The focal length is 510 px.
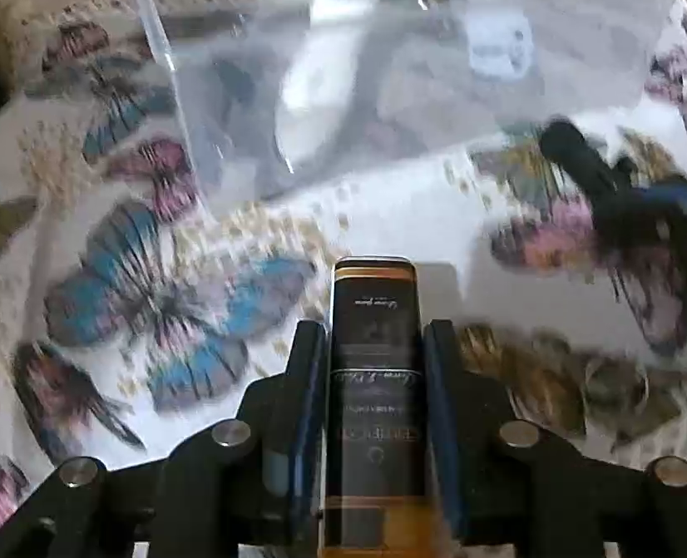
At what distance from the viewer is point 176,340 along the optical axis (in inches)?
6.32

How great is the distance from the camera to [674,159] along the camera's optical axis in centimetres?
22.7

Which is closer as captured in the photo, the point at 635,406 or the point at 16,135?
the point at 635,406

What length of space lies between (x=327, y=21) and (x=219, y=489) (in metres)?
0.137

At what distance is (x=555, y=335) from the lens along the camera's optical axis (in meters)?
0.163

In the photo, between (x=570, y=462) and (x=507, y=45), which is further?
(x=507, y=45)

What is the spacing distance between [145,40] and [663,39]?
1.290 feet

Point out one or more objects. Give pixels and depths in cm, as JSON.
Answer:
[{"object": "bin", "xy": [211, 4], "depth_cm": 29.7}, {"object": "butterfly cloth", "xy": [178, 287], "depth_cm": 17.3}]

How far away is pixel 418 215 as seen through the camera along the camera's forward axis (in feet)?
0.643

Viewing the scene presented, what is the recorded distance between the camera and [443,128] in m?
0.210

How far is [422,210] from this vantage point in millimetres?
197

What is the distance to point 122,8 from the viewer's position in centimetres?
27.0

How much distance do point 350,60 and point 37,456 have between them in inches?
6.38

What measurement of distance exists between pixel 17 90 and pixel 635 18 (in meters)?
0.359

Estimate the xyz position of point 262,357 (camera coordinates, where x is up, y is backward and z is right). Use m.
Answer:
(-0.025, -0.159, -0.025)

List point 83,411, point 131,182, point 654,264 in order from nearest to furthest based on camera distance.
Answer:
point 83,411
point 654,264
point 131,182

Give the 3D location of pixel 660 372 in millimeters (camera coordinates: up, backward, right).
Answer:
(-36, -151, 108)

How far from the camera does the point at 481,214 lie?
0.650ft
